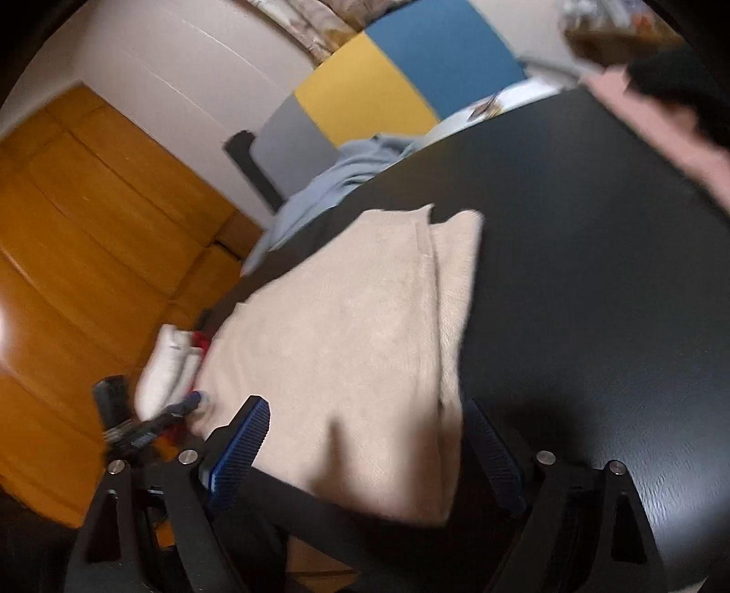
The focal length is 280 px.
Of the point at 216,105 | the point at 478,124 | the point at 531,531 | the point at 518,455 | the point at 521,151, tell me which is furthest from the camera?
the point at 216,105

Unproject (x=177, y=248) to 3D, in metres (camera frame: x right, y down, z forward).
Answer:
(-0.989, -0.367, 1.211)

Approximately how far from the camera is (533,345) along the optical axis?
0.135 m

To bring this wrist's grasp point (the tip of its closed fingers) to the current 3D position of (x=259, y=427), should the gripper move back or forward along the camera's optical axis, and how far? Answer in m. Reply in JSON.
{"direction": "back", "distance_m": 0.030}

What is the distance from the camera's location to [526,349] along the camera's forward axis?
13.6 cm

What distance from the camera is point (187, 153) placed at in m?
1.237

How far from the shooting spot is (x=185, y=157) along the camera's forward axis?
1.259m

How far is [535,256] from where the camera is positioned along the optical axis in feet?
0.529

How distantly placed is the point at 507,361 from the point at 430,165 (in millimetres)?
322

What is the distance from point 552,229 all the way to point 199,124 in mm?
1731

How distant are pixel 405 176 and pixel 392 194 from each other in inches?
1.85

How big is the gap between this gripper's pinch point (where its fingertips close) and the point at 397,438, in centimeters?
4.3

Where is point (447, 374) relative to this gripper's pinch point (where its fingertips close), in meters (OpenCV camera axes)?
(0.047, -0.004, 0.028)

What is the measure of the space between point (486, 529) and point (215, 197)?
1.877 meters

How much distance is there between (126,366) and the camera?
0.908 m

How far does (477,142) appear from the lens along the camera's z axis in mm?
301

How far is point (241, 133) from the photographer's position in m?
1.086

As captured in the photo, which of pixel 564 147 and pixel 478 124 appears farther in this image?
pixel 478 124

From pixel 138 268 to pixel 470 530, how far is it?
152.8 cm

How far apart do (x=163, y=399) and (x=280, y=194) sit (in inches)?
41.04

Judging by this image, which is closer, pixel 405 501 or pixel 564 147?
pixel 405 501

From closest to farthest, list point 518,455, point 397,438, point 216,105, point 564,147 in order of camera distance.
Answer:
point 518,455 → point 397,438 → point 564,147 → point 216,105

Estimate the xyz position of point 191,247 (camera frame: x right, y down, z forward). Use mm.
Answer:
(-937, -381, 1276)

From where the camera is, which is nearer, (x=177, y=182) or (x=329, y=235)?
(x=329, y=235)

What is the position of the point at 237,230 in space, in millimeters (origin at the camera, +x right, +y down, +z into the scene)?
(-776, -536, 1522)

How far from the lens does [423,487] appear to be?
4.98 inches

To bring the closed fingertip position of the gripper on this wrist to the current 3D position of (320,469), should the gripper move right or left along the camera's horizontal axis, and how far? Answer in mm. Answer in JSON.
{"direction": "left", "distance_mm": 32}
